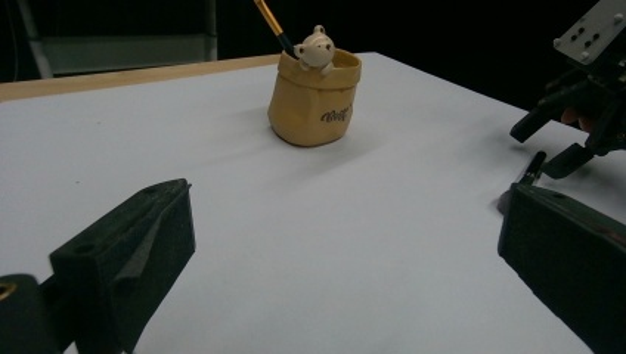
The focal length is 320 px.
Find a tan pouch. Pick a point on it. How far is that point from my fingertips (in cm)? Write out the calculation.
Where the fingertips would meet: at (340, 198), depth ≈ 11.4 cm
Tan pouch: at (309, 112), depth ≈ 29.0 cm
Forward = object depth - fingertip depth = 29.0 - 11.4 = 17.6 cm
Right of the fingertips ≈ -1.3 cm
Down from the fingertips ≈ -6.6 cm
Distance = sqrt(forward^2 + right^2 + down^2) = sqrt(17.6^2 + (-1.3)^2 + (-6.6)^2) = 18.8 cm
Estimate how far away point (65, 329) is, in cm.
5.7
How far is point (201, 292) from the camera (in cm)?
17.4
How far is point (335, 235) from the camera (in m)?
0.23
